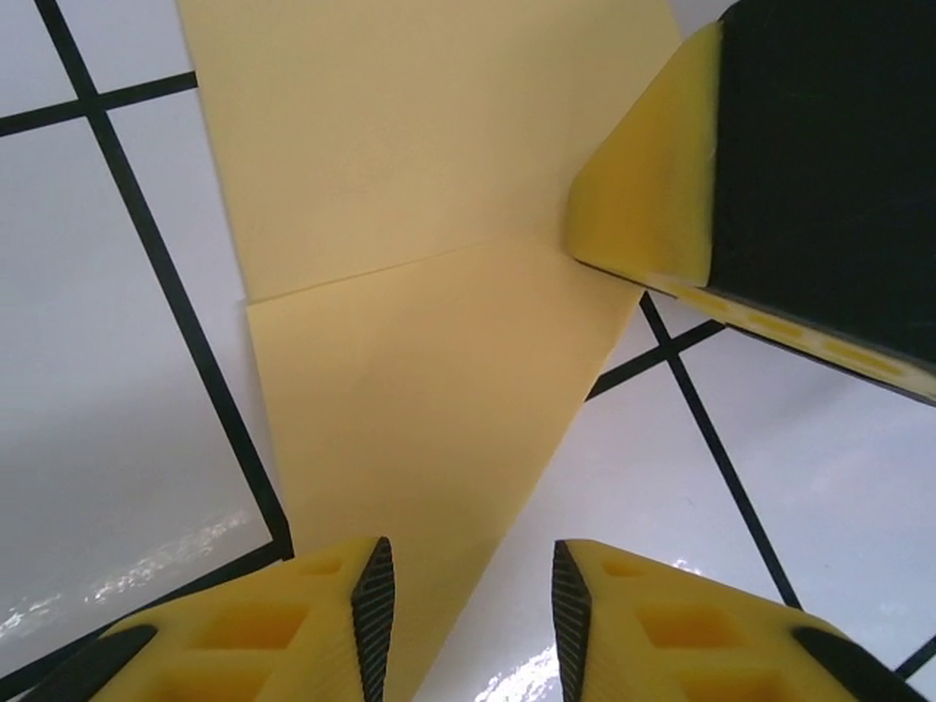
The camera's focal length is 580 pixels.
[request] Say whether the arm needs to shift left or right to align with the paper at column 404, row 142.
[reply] The paper at column 404, row 142 lies to the gripper's left.
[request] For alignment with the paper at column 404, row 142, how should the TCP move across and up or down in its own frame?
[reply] The sideways and vertical offset from the gripper's axis to the paper at column 404, row 142 is 1.6 cm left and 5.6 cm up.
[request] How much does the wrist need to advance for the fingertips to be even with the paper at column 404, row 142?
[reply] The fingertips would draw even with the paper at column 404, row 142 after a forward move of 7.6 cm.
